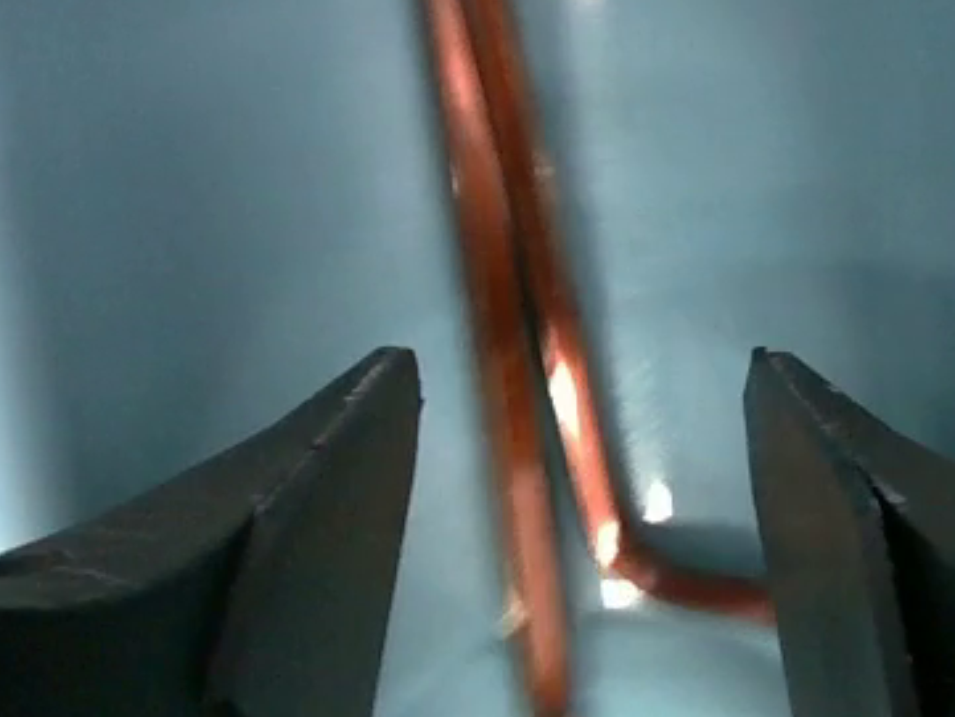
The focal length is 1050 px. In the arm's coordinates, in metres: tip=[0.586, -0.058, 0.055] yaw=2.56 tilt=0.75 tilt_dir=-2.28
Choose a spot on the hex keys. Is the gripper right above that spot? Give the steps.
Hex keys: at (493, 255)
Spot straight below the gripper: (563, 333)
Gap right in the image ≈ -0.012 m
Gap up in the image ≈ 0.014 m
Image right, in the arm's axes = (cos(yaw), sin(yaw)) = (cos(2.56), sin(2.56)) = (-0.836, 0.549)
Image up, in the arm's axes = (-sin(yaw), cos(yaw)) = (-0.549, -0.836)
Move = gap right × image right + gap up × image up = -0.012 × (-0.836, 0.549) + 0.014 × (-0.549, -0.836) = (0.002, -0.018) m
New position = tip + move = (0.586, -0.058) + (0.002, -0.018) = (0.588, -0.076) m
Length of the move = √(0.002² + (-0.018)²) = 0.018 m
Lined up (within 0.02 m)? 0.018 < 0.02, so yes
